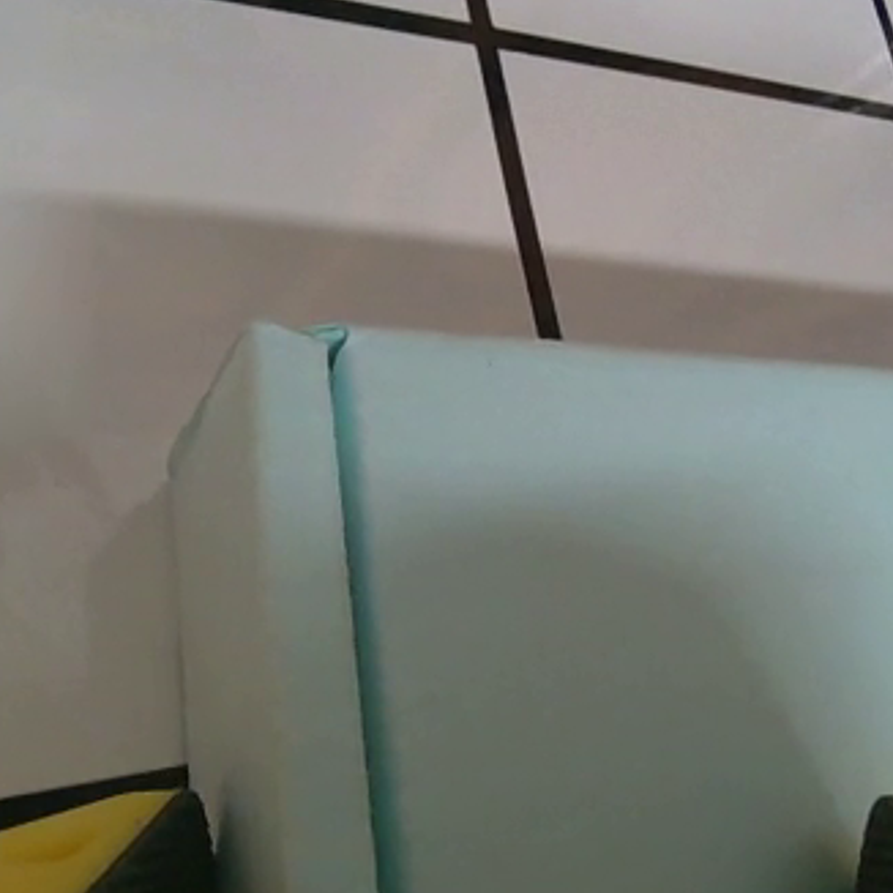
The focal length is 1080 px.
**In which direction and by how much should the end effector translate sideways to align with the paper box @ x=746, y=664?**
1.9 centimeters right.

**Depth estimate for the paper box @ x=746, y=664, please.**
9.6 centimeters.

